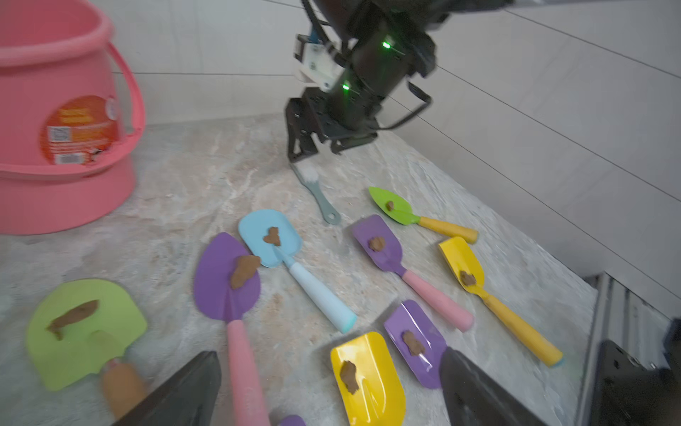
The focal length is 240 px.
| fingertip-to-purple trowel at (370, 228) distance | 293 millimeters. |
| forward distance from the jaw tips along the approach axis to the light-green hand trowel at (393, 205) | 352 millimeters. |
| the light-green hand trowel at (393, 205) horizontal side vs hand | Right. |
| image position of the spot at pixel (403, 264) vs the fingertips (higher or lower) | Higher. |
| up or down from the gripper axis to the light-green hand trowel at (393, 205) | Down. |
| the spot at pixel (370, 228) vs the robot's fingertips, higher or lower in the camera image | Higher. |
